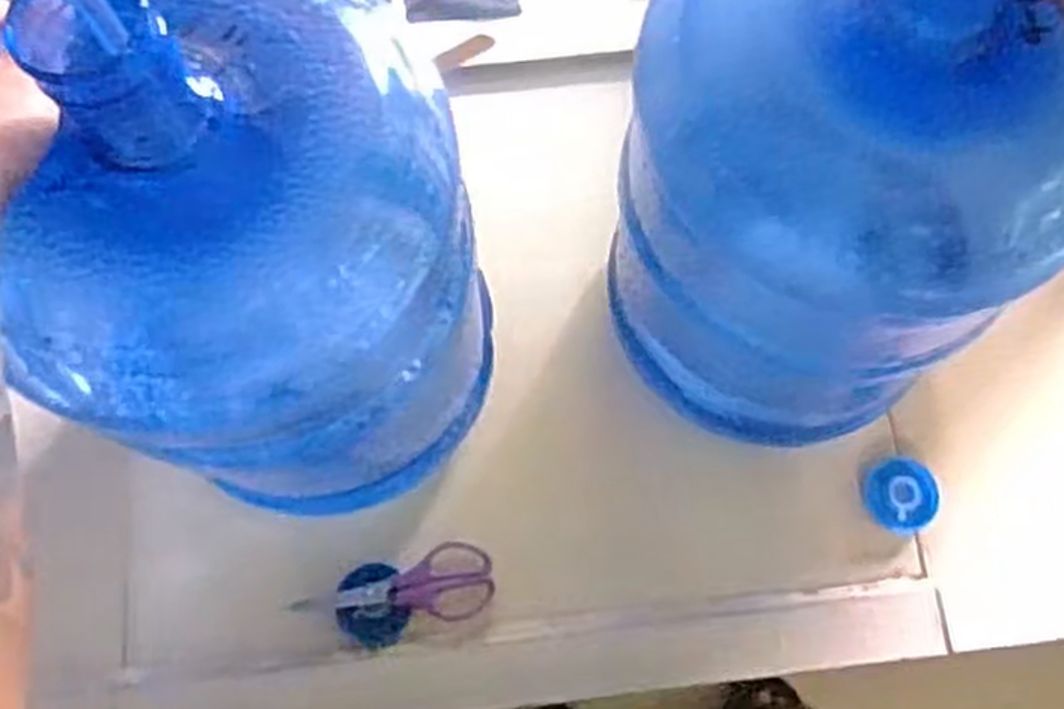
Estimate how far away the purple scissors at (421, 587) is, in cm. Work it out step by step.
Opposite edges: (296, 611), (469, 543)
Physical span parallel to the image plane ≈ 13.8 cm
Apparent span = √((469 - 296)² + (611 - 543)²) = 186 px
Focal length ≈ 1040 px
Distance = focal length × physical span / apparent span = 1040 × 13.8 / 186 = 77.2 cm
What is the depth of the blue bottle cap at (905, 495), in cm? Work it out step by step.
Opposite edges: (860, 494), (941, 494)
Physical span parallel to the image plane ≈ 6.2 cm
Apparent span = 941 - 860 = 81 px
Distance = focal length × physical span / apparent span = 1040 × 6.2 / 81 = 79.6 cm
